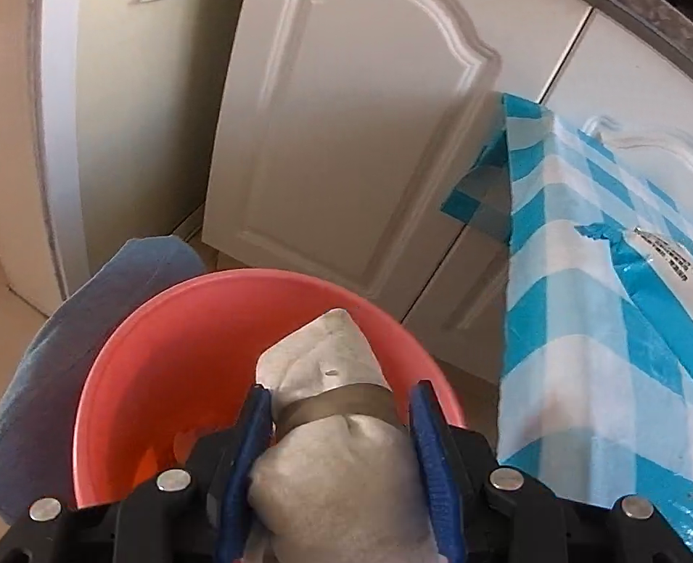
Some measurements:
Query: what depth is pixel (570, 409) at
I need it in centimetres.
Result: Approximately 17.4 cm.
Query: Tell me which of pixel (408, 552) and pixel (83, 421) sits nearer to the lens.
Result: Pixel (408, 552).
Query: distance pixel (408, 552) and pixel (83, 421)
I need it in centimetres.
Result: Approximately 15.7 cm.
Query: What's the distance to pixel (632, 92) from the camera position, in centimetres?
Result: Approximately 41.4 cm.
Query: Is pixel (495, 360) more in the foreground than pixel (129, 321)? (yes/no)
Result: No.
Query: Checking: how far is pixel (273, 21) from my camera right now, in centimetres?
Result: Approximately 50.4 cm.
